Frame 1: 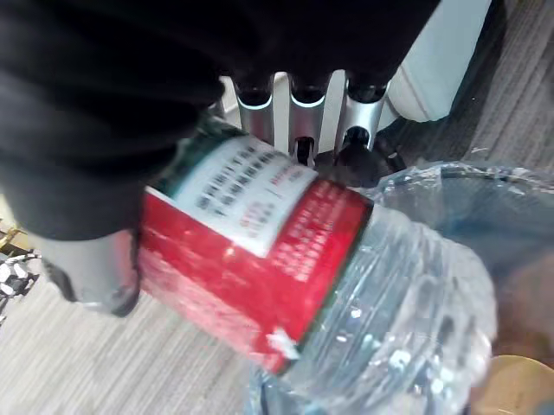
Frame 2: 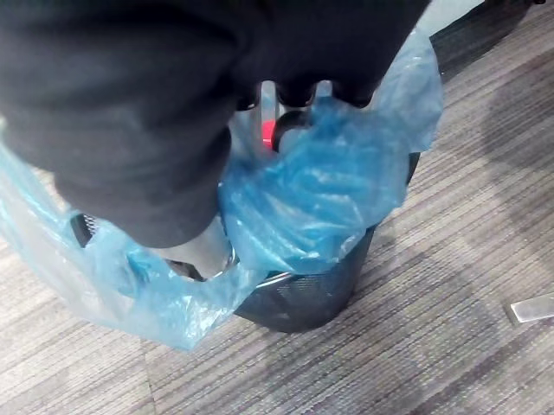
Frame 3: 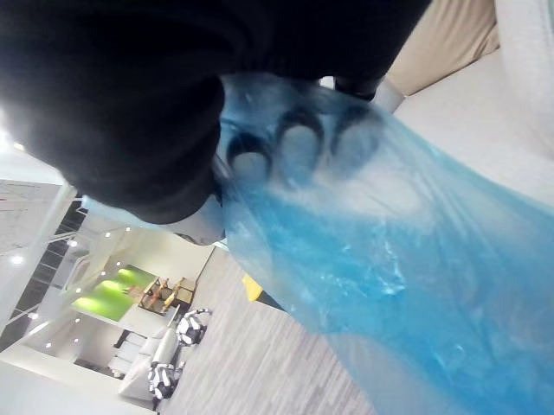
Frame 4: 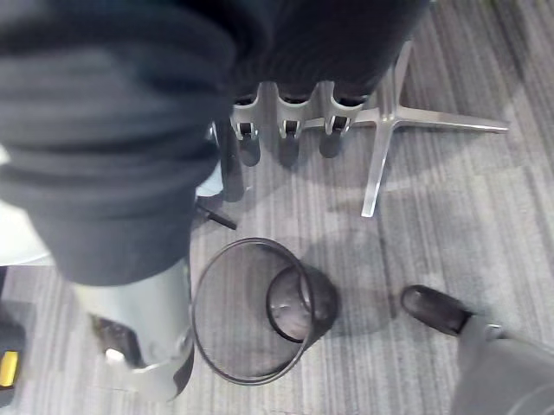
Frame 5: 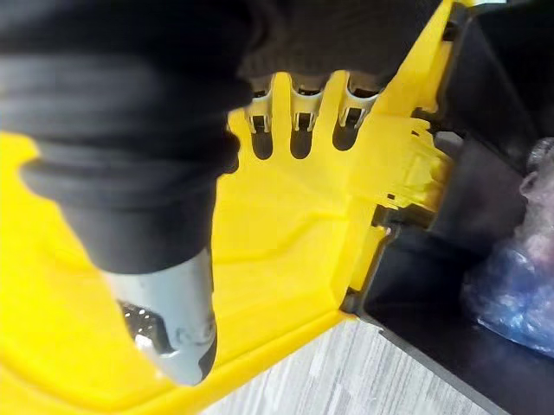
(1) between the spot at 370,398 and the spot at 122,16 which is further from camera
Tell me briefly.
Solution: the spot at 370,398
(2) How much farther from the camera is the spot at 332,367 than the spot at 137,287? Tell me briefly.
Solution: Something like 67.9 centimeters.
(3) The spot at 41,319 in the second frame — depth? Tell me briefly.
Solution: 46.4 centimeters, roughly.
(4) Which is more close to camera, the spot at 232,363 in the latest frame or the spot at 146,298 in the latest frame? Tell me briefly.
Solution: Closer: the spot at 146,298 in the latest frame
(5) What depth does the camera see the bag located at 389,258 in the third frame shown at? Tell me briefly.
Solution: The camera is 9.4 centimeters from the bag located at 389,258 in the third frame shown.
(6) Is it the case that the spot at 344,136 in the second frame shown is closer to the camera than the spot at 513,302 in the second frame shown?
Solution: Yes.
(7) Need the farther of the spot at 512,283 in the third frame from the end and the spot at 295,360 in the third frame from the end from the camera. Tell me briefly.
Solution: The spot at 295,360 in the third frame from the end is farther.
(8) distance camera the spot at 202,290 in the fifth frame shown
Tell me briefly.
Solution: Roughly 6.8 centimeters from the viewpoint.
